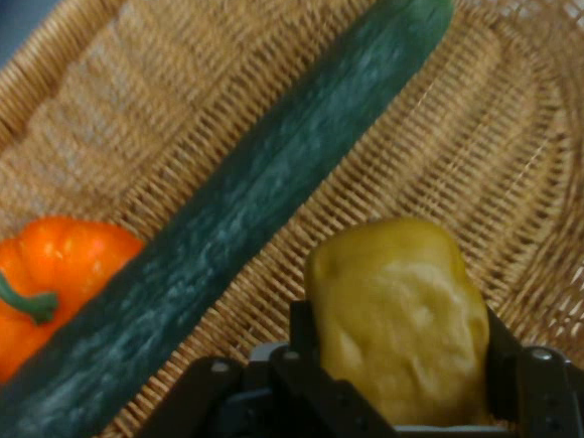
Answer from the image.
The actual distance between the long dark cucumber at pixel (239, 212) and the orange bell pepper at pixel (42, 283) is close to 7.9 centimeters.
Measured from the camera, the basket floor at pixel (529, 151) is 29.3 centimeters away.
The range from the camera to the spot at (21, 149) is 27.5 centimeters.
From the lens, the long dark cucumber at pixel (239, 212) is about 23.4 centimeters away.
